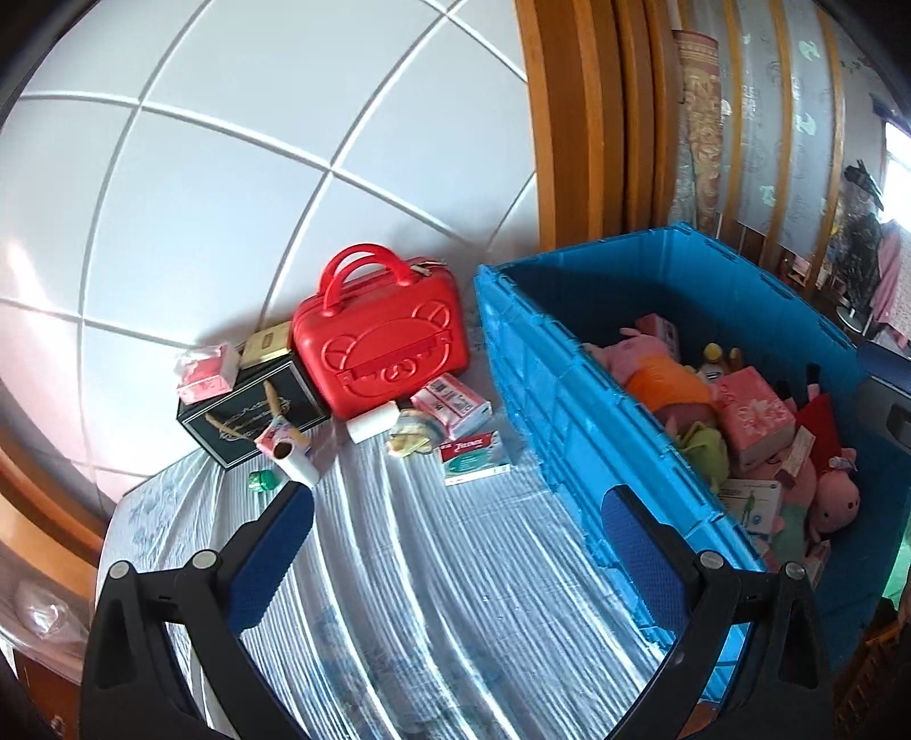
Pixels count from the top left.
How far off is the snack bag at (410, 435) from whoever took this picture?
1. 0.598 m 2. 0.992 m
1.
How far off is the black box at (250, 412) from whoever took this picture?
1. 0.589 m 2. 0.964 m 3. 0.359 m
1.
How far off is the blue crate at (546, 375) from whoever took this picture?
1. 1.247 m 2. 0.322 m 3. 0.633 m 4. 0.163 m
2.
How far off is the pink tissue pack at (208, 372) from whoever took this picture?
1. 0.493 m 2. 0.930 m
1.
